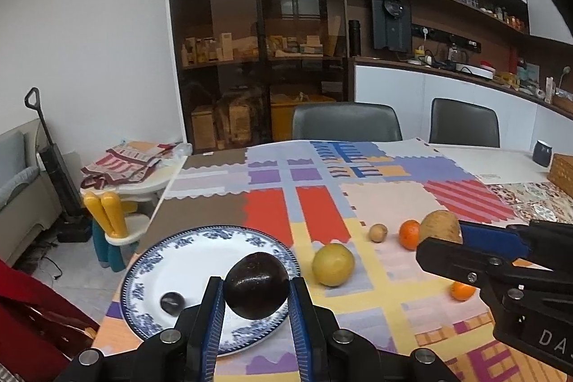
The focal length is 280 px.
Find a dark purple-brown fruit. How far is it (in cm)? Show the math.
Position in the image: (257, 284)
Opposite edges: (232, 311), (281, 262)
Apparent size = √((281 - 232)² + (311 - 262)²) = 69 px
Real size ≈ 2.9 cm
Distance = focal length × real size / apparent size = 280 × 2.9 / 69 = 11.8 cm
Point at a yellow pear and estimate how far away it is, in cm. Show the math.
Position in the image: (333, 263)
Opposite edges: (333, 242), (333, 287)
Apparent size = 287 - 242 = 45 px
Real size ≈ 5.0 cm
Distance = focal length × real size / apparent size = 280 × 5.0 / 45 = 31.1 cm
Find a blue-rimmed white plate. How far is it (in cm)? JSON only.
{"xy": [192, 265], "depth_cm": 35.1}
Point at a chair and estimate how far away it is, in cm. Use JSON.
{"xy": [77, 341], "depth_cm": 32.9}
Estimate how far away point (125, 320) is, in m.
0.26
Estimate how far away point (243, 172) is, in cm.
60.2
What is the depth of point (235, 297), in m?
0.11
